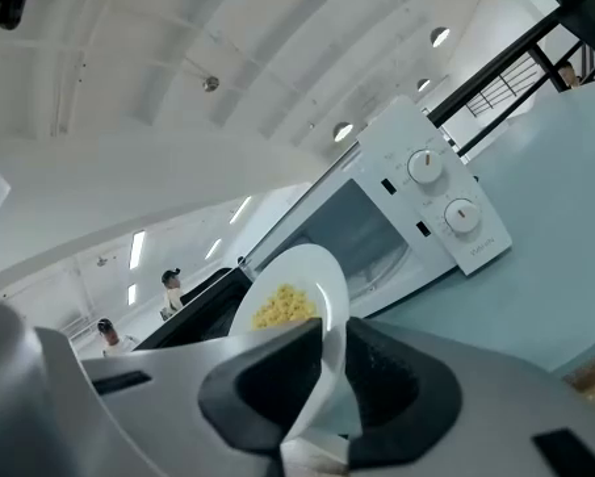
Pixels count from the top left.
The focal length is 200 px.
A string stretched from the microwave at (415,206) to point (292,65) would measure 403.2 centimeters.
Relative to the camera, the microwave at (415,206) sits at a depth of 21.4 centimeters.
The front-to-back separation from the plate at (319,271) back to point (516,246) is 3.0 centimeters.
